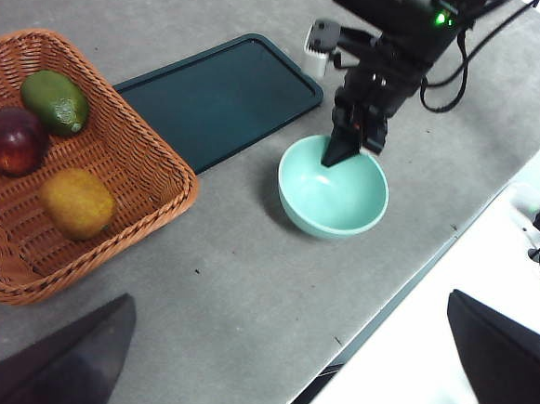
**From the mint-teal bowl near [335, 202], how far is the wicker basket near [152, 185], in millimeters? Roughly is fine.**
209 millimeters

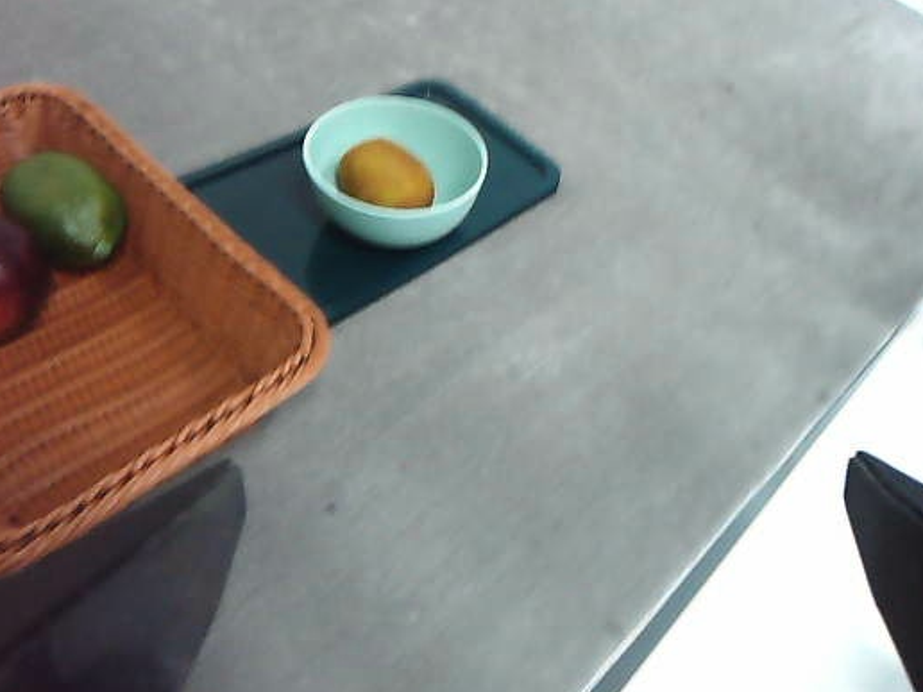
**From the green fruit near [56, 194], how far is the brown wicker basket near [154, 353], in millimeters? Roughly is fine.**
104 millimeters

